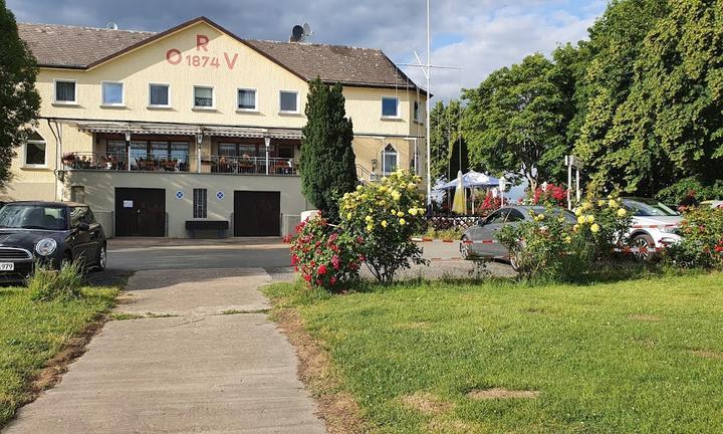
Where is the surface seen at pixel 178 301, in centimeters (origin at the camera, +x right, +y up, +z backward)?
(-306, -141, -1009)

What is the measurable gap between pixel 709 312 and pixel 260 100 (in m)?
29.5

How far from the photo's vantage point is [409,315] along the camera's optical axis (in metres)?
7.79

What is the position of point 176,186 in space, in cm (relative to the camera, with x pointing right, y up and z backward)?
(-919, 152, -3003)

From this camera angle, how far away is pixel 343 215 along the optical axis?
413 inches

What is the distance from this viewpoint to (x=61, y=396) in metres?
5.20

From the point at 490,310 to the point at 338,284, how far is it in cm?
301

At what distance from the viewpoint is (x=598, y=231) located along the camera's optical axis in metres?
11.8

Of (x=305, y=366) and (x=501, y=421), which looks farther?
(x=305, y=366)

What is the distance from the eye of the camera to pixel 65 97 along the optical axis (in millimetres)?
32438

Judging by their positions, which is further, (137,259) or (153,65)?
(153,65)

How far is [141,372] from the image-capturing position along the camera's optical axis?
5.93 metres

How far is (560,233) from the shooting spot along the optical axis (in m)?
11.0

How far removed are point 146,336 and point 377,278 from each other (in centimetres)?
447

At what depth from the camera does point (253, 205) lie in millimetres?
31391

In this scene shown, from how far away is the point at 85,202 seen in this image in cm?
2906

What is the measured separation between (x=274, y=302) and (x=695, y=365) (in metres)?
6.38

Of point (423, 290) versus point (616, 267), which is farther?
point (616, 267)

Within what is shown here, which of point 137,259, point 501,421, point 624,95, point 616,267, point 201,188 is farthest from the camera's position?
point 201,188

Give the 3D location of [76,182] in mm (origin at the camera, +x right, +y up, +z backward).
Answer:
(-13710, 1668, -29156)

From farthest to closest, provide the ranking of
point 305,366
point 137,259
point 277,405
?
1. point 137,259
2. point 305,366
3. point 277,405

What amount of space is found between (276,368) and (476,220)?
76.4ft

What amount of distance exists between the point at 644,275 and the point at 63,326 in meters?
10.2
